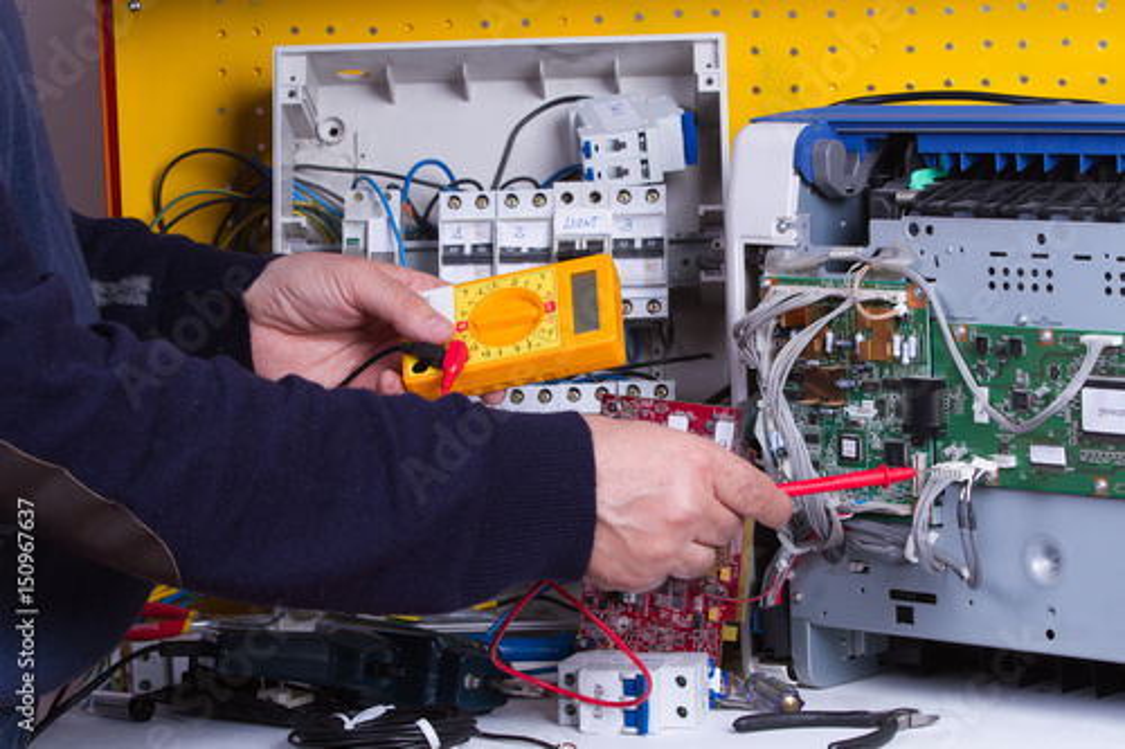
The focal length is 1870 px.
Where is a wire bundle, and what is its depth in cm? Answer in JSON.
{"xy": [392, 729], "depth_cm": 104.6}
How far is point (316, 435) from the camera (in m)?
0.90
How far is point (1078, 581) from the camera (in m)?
1.10
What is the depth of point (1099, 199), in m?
1.11
